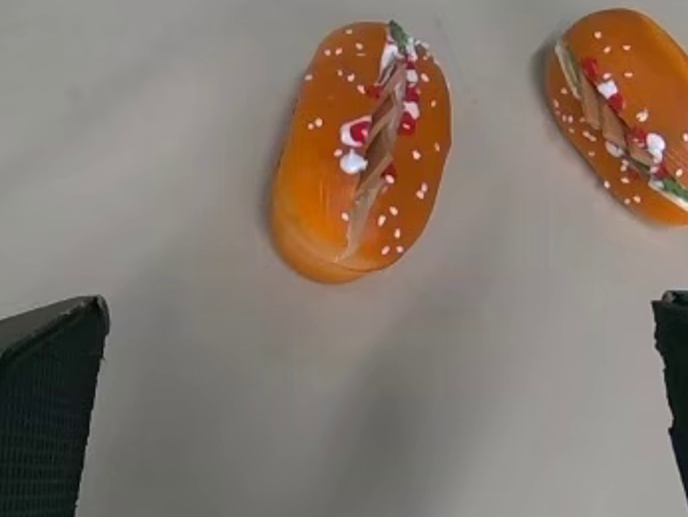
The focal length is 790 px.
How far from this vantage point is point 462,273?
0.761ft

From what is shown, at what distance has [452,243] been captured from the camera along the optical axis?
236mm

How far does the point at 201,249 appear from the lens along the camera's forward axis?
20.9 centimetres

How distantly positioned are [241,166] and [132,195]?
0.034 metres

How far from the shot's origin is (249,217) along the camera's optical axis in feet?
0.718

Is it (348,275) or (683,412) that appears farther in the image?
(348,275)

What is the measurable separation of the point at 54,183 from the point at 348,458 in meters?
0.104

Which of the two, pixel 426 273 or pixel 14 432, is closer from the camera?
pixel 14 432

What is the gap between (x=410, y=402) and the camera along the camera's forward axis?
0.676ft

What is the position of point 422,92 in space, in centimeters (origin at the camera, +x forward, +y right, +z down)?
(21.6, 2.2, -4.6)

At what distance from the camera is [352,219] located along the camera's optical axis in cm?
20.1

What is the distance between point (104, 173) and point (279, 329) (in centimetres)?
6.4

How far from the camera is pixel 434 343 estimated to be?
0.713 ft

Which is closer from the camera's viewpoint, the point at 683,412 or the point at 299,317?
the point at 683,412

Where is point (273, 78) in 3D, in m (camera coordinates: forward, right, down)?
(0.245, -0.022, -0.057)

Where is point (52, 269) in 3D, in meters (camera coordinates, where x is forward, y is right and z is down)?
(0.193, -0.073, 0.003)

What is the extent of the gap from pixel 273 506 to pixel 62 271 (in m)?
0.077

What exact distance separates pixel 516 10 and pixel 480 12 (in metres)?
0.017

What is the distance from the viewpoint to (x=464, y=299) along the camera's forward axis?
227mm

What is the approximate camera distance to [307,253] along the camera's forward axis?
0.678 feet

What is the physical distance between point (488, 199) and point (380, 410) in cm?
8.2
